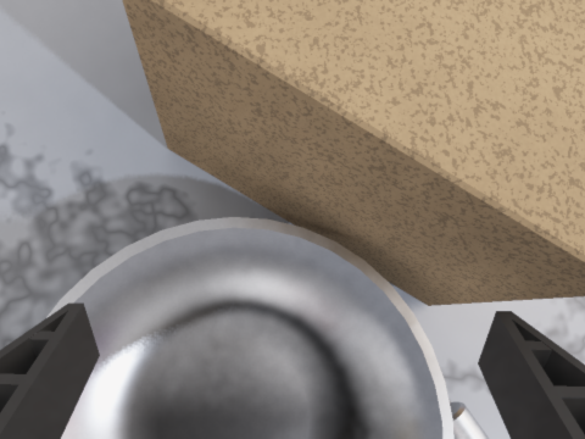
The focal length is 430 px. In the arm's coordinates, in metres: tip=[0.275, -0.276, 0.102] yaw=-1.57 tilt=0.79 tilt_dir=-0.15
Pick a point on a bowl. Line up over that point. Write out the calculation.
Bowl: pixel (252, 342)
Going straight down, the gripper lands at: (271, 330)
Gap right in the picture ≈ -0.006 m
Gap up in the picture ≈ -0.004 m
Picture right, in the arm's axes = (cos(yaw), sin(yaw)) = (cos(-1.57), sin(-1.57)) = (0.001, -1.000)
Picture up, in the arm's axes = (-sin(yaw), cos(yaw)) = (1.000, 0.001)
Move = gap right × picture right + gap up × picture up = -0.006 × (0.001, -1.000) + (-0.004) × (1.000, 0.001) = (-0.004, 0.006) m
Goal = tip + move = (0.275, -0.276) + (-0.004, 0.006) = (0.271, -0.270) m
Length of the move = √((-0.004)² + 0.006²) = 0.007 m
Lined up to begin with (within 0.02 m)? 0.007 < 0.02, so yes
